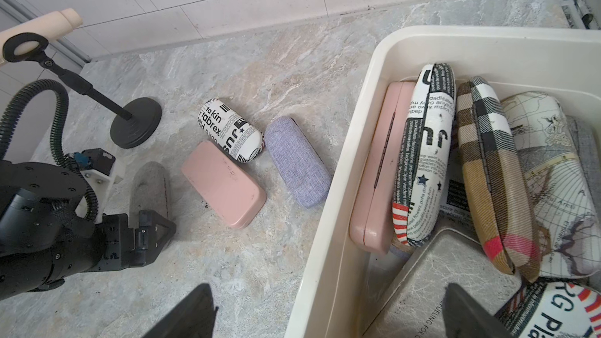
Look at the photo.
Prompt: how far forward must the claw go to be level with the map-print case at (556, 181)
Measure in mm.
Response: Something like 113 millimeters.

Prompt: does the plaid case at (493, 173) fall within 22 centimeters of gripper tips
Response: Yes.

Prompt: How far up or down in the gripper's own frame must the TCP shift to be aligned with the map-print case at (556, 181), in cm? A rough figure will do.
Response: Shift 3 centimeters down.

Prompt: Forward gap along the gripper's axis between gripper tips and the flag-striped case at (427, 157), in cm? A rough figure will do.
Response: The flag-striped case at (427, 157): 12 centimeters.

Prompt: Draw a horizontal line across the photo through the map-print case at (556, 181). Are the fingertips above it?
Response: No.

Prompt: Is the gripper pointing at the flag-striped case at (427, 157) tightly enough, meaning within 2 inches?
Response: No.

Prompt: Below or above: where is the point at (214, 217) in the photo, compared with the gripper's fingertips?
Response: In the photo, the point at (214, 217) is above the gripper's fingertips.

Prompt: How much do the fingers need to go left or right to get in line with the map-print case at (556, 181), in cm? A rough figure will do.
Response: Maybe 18 centimeters right.

